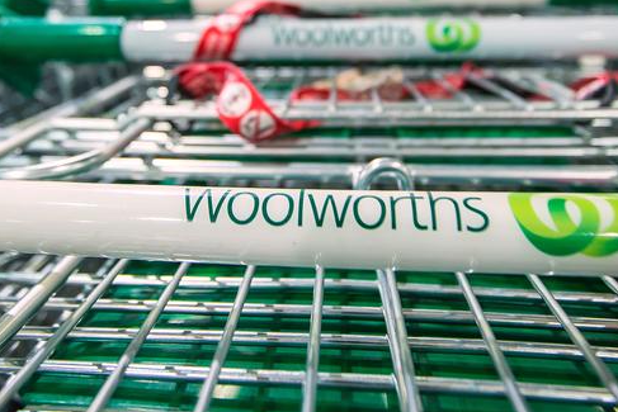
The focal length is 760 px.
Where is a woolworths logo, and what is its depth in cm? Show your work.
Pixel: (336, 211)
Edges: (184, 206), (489, 216)
Size in the image = √((489 - 184)² + (216 - 206)²) = 305 px
True size ≈ 11.6 cm
Distance = focal length × true size / size in the image = 760 × 11.6 / 305 = 28.9 cm
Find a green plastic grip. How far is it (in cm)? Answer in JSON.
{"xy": [39, 45], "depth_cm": 46.4}
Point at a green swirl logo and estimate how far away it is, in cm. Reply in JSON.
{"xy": [575, 222], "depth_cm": 28.0}
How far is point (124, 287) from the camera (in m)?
0.38
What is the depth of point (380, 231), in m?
0.29
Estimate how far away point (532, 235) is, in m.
0.28
